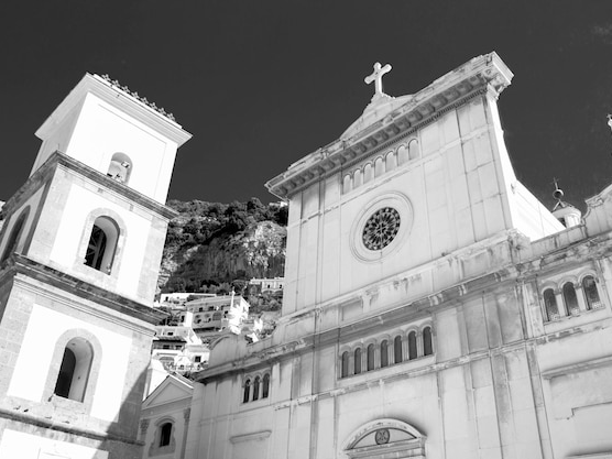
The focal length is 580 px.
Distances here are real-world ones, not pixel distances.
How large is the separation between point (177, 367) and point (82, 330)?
198 feet

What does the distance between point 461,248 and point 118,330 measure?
11318 mm

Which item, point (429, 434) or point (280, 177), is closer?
point (429, 434)

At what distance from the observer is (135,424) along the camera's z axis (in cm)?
1805

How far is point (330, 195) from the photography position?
24141 mm

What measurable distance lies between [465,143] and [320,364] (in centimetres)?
903

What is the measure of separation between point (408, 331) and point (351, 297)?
3006 mm

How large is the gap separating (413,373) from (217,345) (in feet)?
32.3

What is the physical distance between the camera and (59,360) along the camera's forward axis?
16858mm

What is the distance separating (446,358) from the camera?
1630cm

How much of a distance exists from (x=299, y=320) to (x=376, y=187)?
5.88 m

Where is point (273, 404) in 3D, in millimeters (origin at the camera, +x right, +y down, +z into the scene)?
(-1133, 6104, 20112)

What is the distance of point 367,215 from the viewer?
22049 millimetres

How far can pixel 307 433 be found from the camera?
1846cm

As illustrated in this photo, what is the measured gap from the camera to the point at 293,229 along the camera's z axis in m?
24.6

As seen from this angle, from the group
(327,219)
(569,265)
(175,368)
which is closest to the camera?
(569,265)

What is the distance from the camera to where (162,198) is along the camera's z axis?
2269 cm

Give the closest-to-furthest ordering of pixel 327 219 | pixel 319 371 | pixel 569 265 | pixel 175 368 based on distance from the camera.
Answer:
pixel 569 265 → pixel 319 371 → pixel 327 219 → pixel 175 368

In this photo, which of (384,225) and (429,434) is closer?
(429,434)

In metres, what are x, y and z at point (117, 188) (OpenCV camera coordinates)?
(-6.87, -1.48, 20.91)

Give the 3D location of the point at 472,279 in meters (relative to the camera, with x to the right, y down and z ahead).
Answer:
(4.72, 1.40, 16.39)

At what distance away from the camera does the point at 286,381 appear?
796 inches

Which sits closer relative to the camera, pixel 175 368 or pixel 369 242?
pixel 369 242
